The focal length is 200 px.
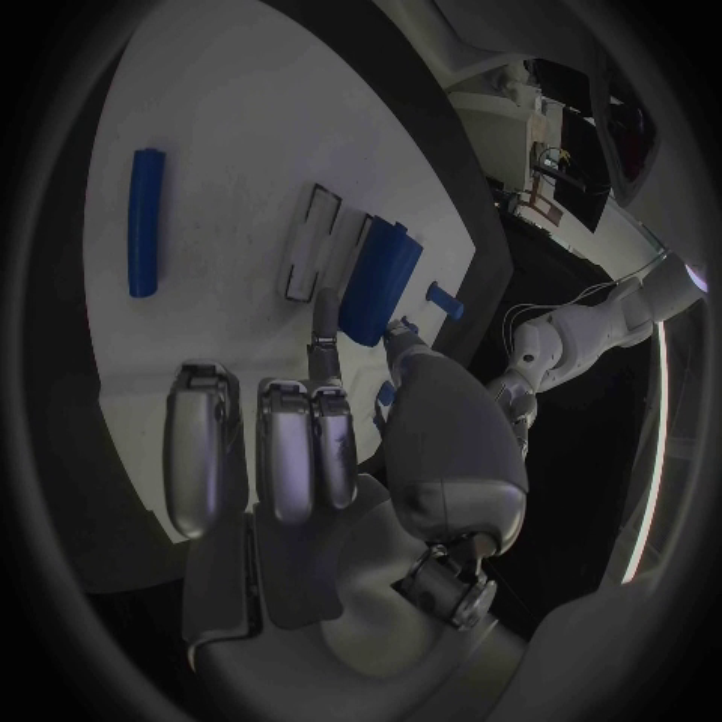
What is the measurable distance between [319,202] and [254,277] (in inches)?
1.97

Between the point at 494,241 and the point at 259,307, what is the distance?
1.324 feet

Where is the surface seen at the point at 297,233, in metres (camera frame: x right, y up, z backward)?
(-0.032, 0.055, -0.099)

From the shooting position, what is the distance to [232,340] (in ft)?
0.370

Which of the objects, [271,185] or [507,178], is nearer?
[271,185]

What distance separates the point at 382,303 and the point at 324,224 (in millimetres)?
50

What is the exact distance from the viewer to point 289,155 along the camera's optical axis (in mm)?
82

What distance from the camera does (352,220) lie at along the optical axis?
0.112 metres

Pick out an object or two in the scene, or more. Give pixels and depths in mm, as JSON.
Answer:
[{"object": "cylinder", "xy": [378, 277], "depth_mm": 111}]

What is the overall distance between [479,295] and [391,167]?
34.4cm

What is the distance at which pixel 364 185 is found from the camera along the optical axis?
0.383 ft

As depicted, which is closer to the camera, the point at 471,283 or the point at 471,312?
the point at 471,283

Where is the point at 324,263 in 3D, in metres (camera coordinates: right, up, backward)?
(-0.019, 0.047, -0.117)

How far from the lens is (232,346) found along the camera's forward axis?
11.5 centimetres

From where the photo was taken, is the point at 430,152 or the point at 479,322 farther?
the point at 479,322

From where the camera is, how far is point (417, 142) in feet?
0.393

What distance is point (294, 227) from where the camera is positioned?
0.105 metres

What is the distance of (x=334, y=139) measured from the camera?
9.0cm
